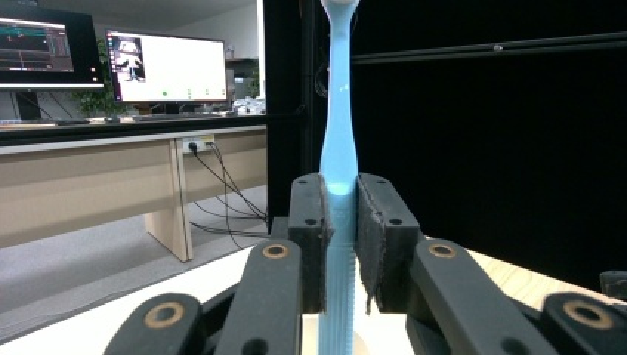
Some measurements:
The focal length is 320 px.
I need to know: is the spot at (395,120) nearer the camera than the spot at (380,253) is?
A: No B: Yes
A
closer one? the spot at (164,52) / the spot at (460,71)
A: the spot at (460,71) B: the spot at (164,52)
A
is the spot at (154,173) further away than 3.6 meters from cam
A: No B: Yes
A
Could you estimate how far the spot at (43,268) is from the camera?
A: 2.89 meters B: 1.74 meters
B
